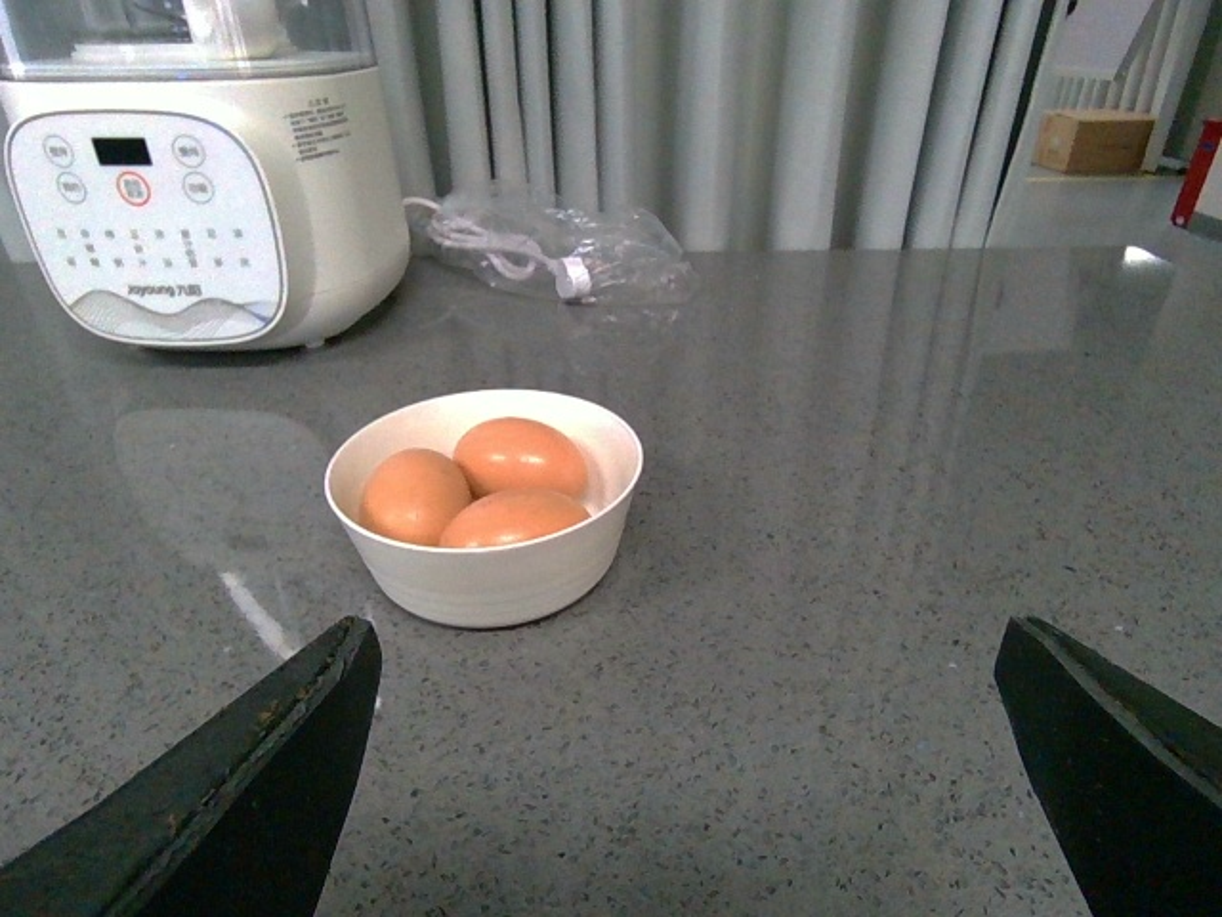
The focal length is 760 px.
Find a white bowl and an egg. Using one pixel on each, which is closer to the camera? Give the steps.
White bowl: pixel (516, 583), depth ≈ 25.6 cm
Egg: pixel (417, 488), depth ≈ 28.2 cm
Depths: 25.6 < 28.2
Answer: white bowl
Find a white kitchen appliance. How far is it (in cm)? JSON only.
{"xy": [201, 163], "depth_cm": 41.0}
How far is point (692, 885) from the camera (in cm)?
19.6
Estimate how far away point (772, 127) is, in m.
0.693
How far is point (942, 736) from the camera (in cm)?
23.4
